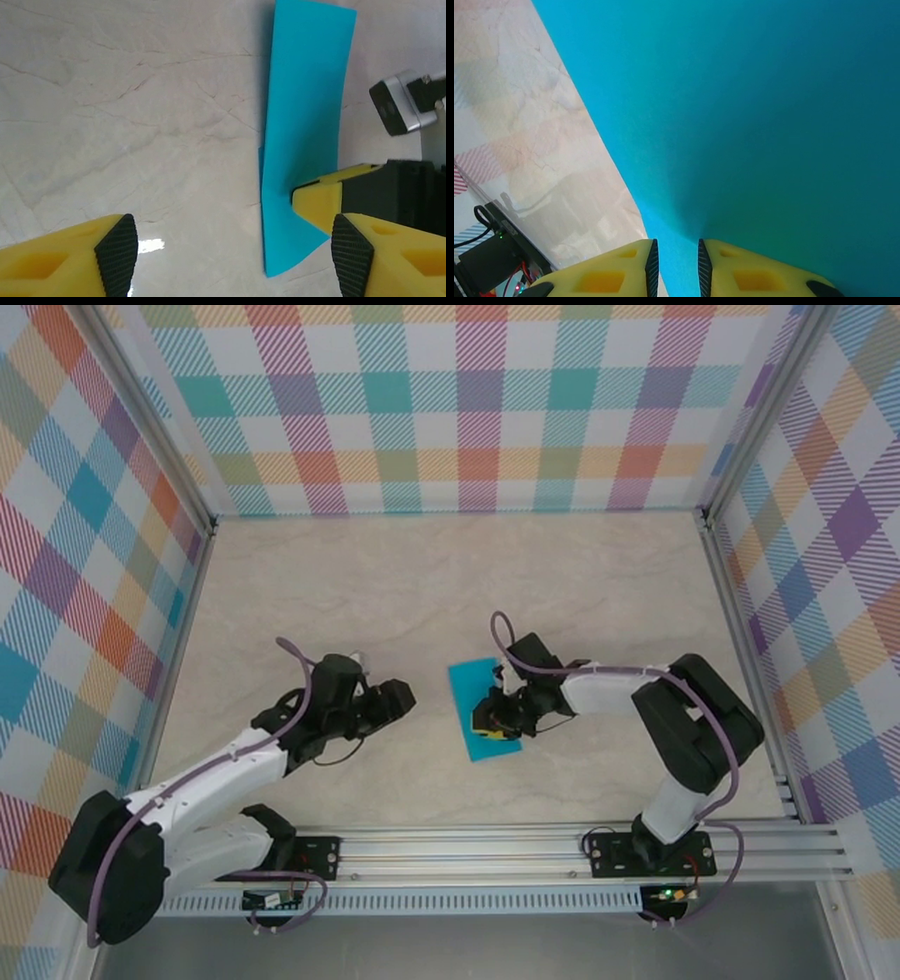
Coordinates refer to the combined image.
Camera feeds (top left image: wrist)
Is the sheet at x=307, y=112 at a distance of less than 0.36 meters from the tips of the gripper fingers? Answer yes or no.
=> Yes.
